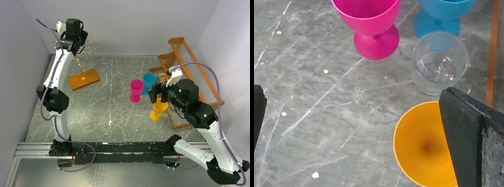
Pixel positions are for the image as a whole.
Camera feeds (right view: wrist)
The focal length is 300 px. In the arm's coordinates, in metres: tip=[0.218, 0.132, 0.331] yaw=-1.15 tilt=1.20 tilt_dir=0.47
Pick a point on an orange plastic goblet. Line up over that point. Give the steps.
Orange plastic goblet: pixel (425, 156)
Where the gripper would land: (387, 132)
Gap right in the image ≈ 0.050 m
Gap up in the image ≈ -0.032 m
Image right, in the arm's axes = (cos(yaw), sin(yaw)) = (cos(-1.15), sin(-1.15)) = (0.408, -0.913)
Image up, in the arm's axes = (-sin(yaw), cos(yaw)) = (0.913, 0.408)
Move = gap right · image right + gap up · image up = 0.050 · (0.408, -0.913) + (-0.032) · (0.913, 0.408) = (-0.009, -0.059) m
New position = tip + move = (0.218, 0.132) + (-0.009, -0.059) = (0.209, 0.073) m
Distance to move = √((-0.009)² + (-0.059)²) = 0.060 m
Lined up before the move (within 0.02 m)? 0.060 ≥ 0.02, so no
